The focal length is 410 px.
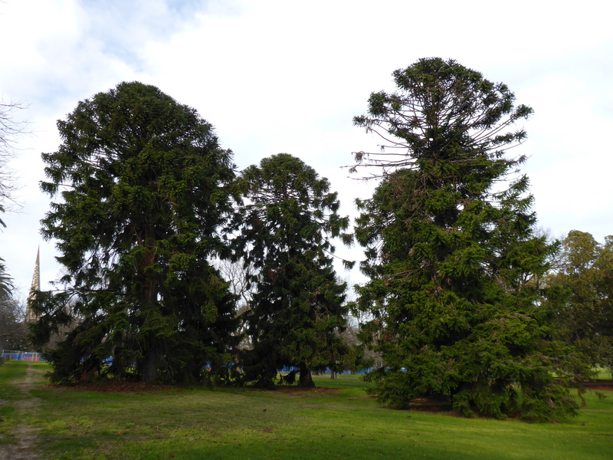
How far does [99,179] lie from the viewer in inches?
840

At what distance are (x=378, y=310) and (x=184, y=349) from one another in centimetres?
1060

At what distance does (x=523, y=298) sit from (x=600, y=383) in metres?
25.3

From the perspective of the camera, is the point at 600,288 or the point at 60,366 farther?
the point at 600,288

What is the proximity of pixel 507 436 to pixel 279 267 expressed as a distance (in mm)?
18565

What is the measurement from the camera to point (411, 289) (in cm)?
1903

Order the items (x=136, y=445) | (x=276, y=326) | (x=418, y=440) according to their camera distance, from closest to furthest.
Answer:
(x=136, y=445)
(x=418, y=440)
(x=276, y=326)

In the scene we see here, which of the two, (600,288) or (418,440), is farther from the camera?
(600,288)

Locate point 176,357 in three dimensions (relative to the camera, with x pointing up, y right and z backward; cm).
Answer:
(-665, -677, -2142)

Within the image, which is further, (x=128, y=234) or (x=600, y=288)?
(x=600, y=288)

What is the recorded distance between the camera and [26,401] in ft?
44.1

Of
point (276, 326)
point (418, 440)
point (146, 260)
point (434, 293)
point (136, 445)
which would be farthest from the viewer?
point (276, 326)

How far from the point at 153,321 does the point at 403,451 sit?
14.3 metres

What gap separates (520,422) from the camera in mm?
14961

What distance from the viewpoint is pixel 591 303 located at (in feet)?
98.3

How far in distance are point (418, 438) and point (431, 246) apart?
9.06m

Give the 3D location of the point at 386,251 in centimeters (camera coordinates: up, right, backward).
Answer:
(-109, 414, -2123)

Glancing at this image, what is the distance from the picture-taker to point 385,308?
18438mm

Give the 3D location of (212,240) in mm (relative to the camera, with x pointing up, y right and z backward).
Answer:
(-592, -5369, -23516)

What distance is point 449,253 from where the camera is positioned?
18344 mm

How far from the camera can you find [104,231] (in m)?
21.3

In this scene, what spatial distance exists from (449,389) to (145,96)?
21.1 m

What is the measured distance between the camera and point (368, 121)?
2088 cm
